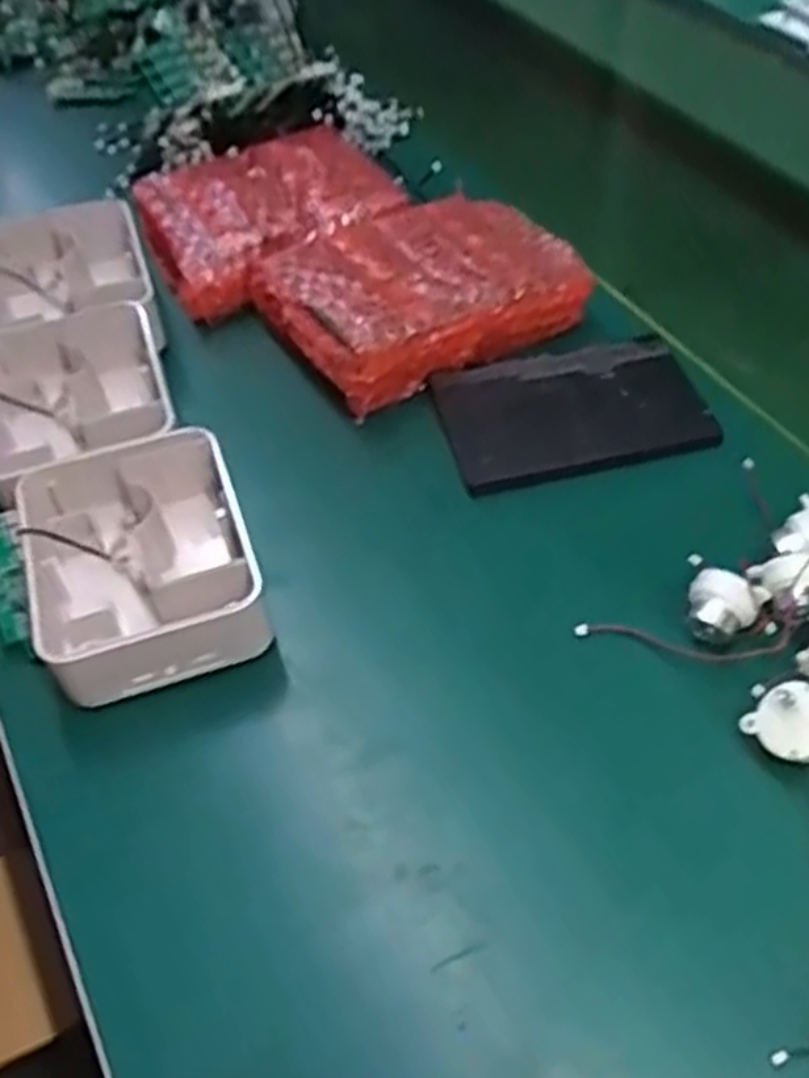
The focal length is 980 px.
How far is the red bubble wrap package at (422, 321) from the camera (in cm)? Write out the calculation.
Endpoints: (291, 347), (553, 234)
Physical size ≈ 18.2 cm
Size in pixels = sqrt((553 - 291)^2 + (347 - 234)^2) = 285 px
Distance from the camera = focal length * physical size / size in pixels = 980 * 18.2 / 285 = 62.6 cm
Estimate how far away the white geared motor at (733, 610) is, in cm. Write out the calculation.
Endpoints: (687, 596), (770, 596)
Physical size ≈ 3.9 cm
Size in pixels = 770 - 687 = 83 px
Distance from the camera = focal length * physical size / size in pixels = 980 * 3.9 / 83 = 46.0 cm
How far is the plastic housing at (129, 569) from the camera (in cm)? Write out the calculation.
Endpoints: (96, 450), (170, 685)
Physical size ≈ 11.9 cm
Size in pixels = sqrt((170 - 96)^2 + (685 - 450)^2) = 246 px
Distance from the camera = focal length * physical size / size in pixels = 980 * 11.9 / 246 = 47.4 cm
